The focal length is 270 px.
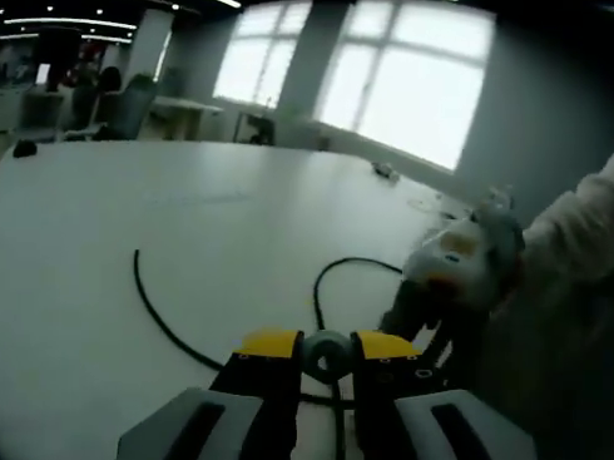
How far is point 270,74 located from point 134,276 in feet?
11.866

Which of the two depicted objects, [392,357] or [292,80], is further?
[292,80]

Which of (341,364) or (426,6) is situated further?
(426,6)

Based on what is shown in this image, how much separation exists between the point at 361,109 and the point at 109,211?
2.660 metres

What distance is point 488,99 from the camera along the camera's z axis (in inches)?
68.74

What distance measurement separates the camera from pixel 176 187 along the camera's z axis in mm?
578

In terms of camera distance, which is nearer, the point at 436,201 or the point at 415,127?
the point at 436,201

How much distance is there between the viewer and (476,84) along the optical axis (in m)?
1.780

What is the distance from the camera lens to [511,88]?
157.2 centimetres

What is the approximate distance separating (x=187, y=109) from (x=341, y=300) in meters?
3.372

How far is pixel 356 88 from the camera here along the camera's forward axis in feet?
8.314

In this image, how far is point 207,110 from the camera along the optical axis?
2995 mm

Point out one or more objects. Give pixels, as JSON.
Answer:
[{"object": "small grey cable gland", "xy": [325, 352]}]

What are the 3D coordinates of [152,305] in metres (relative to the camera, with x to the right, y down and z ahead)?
(-0.182, 0.090, 0.265)

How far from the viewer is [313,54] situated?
269.9cm

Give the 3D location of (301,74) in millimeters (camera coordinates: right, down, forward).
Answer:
(-97, -1898, 2862)

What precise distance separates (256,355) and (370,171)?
5.416 ft

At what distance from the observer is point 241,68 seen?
3459 mm
